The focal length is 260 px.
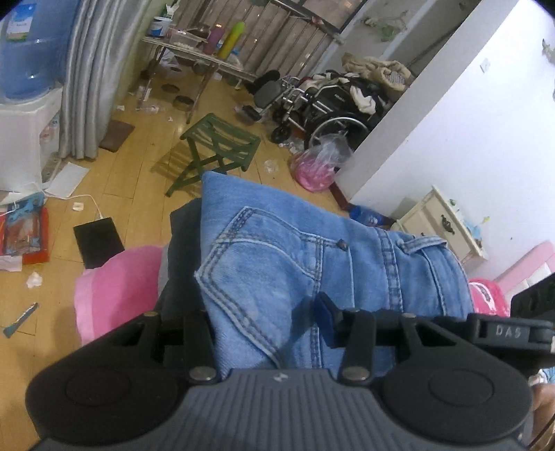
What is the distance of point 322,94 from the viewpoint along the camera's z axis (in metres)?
1.516

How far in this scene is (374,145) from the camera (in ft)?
4.908

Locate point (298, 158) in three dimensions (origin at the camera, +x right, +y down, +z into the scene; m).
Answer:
(0.118, -0.518, 1.642)

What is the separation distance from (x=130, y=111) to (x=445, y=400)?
151.3 centimetres

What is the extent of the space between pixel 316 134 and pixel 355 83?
0.453 meters

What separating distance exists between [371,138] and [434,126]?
1.413 ft

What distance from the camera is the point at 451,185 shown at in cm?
158.7

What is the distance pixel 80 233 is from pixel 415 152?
1.744m

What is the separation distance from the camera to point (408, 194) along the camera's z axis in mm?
1634

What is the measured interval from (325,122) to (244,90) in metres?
0.943

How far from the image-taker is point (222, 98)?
68.13 inches

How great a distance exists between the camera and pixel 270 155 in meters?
1.607

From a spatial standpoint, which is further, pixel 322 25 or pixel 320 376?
pixel 322 25

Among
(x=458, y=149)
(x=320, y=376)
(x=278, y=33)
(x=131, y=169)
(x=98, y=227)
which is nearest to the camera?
(x=320, y=376)

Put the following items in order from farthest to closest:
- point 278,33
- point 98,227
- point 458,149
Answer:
point 278,33, point 458,149, point 98,227

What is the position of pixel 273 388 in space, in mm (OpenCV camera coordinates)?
(-2, 38, 56)

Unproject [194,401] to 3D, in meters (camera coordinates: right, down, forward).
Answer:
(-0.020, 0.039, 0.050)

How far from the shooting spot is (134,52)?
78.4 cm

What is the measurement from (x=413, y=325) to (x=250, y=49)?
8.356 feet

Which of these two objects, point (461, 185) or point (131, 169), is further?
point (461, 185)

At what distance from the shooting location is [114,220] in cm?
77.3

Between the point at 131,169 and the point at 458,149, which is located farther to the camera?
the point at 458,149

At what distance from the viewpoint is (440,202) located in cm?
136.3
